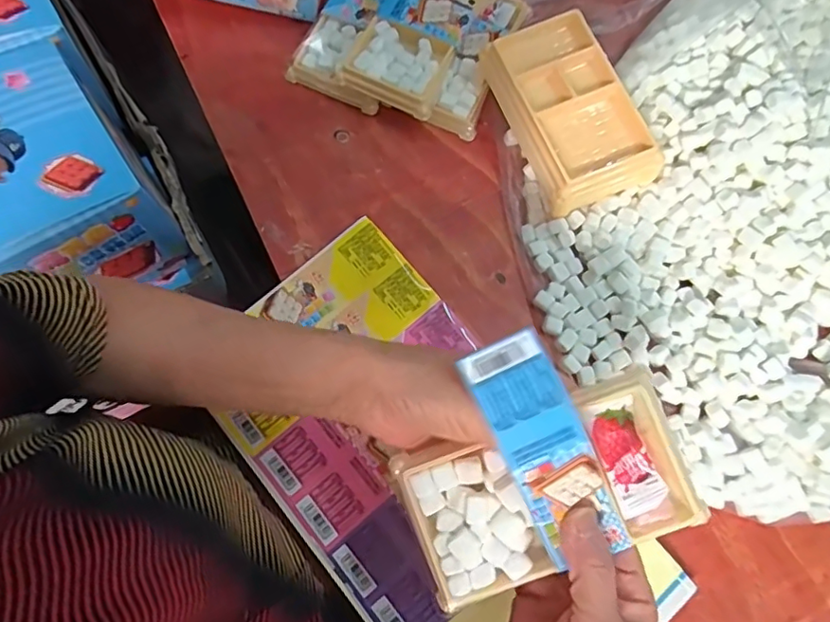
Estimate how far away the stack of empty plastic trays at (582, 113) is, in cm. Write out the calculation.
Edge pixels: (530, 25), (611, 195)
Physical span ≈ 14.0 cm
Span in pixels = sqrt((611 - 530)^2 + (195 - 25)^2) = 188 px
Focal length ≈ 550 px
Distance = focal length * physical span / span in pixels = 550 * 14.0 / 188 = 41.0 cm
